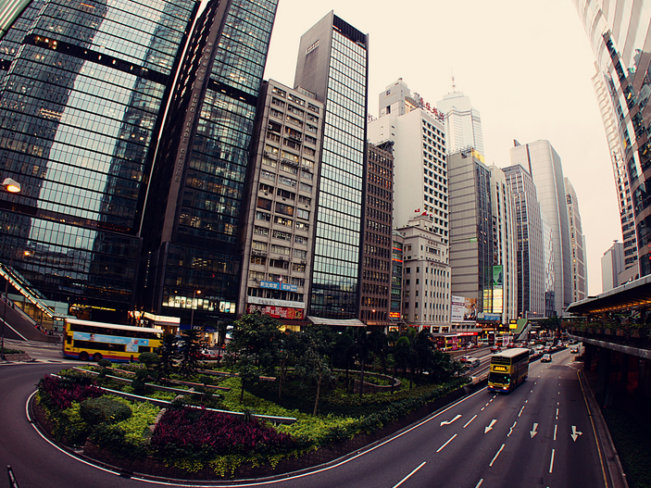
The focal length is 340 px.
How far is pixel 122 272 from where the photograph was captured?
75519 mm

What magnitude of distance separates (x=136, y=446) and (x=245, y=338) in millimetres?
16278

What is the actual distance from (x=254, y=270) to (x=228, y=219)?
13.0m

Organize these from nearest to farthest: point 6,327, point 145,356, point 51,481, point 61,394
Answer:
point 51,481
point 61,394
point 145,356
point 6,327

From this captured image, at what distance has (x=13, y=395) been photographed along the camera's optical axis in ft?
72.0

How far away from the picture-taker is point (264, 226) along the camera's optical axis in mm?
79405

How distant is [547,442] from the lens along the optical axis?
23819mm

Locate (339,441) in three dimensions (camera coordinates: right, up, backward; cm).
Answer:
(77, -1179, -2014)

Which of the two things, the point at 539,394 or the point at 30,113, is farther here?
the point at 30,113

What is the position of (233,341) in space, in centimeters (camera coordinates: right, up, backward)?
(-939, -985, -3396)

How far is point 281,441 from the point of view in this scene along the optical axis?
18.2 metres

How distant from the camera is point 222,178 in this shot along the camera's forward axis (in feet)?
250

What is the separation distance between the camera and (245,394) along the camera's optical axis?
29.1 metres

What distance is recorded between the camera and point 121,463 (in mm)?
15631

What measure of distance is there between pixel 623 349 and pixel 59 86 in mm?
108266

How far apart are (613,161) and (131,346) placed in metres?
105

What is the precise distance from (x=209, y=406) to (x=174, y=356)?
8.71m

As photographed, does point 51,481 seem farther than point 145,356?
No

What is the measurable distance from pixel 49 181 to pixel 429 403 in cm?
8759

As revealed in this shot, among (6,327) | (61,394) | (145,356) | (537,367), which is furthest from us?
(537,367)

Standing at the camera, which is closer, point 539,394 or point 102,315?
point 539,394

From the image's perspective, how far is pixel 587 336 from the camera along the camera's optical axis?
38859 millimetres

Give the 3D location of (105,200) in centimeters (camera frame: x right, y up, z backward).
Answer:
(-5207, 1023, -7836)
